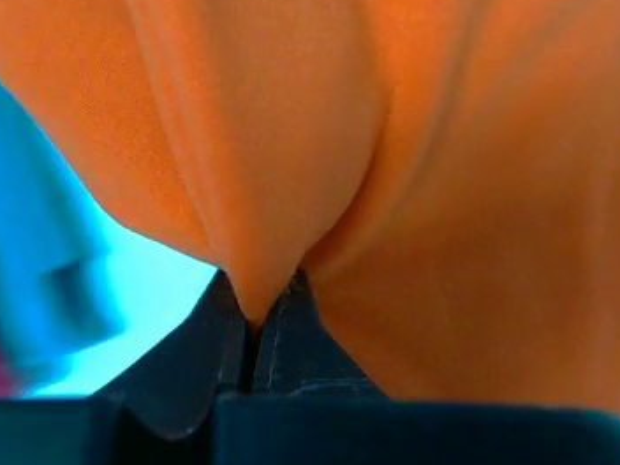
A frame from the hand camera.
more remote of point 46,266 and the orange cloth near 479,92 - Point 46,266.
distant one of point 524,316, point 85,250 - Point 85,250.
point 467,346 range from camera - 18 cm.
depth to point 437,259 - 17 cm.
closer to viewer point 539,377 vs point 245,286 - Point 245,286.
the orange cloth near 479,92 / point 524,316 distance - 6 cm.
